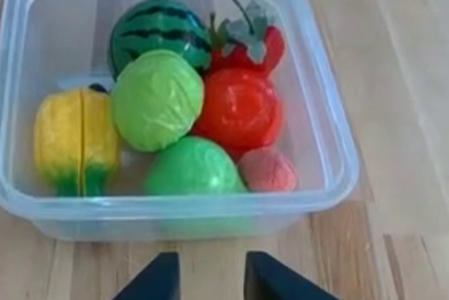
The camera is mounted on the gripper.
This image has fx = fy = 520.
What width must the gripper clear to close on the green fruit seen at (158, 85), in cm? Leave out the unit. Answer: 5.0
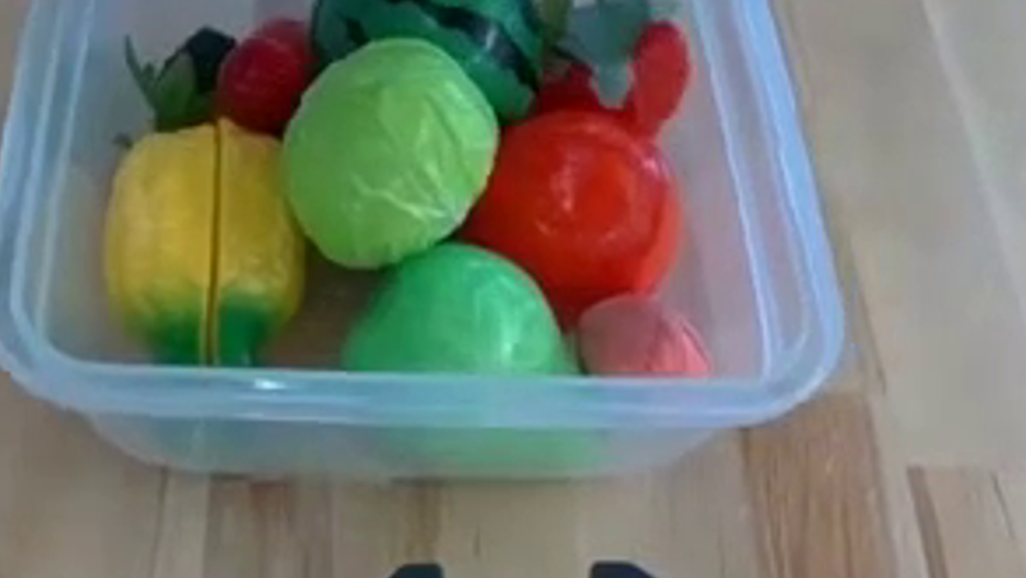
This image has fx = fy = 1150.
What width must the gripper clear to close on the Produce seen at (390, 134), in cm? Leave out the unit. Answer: 4.9
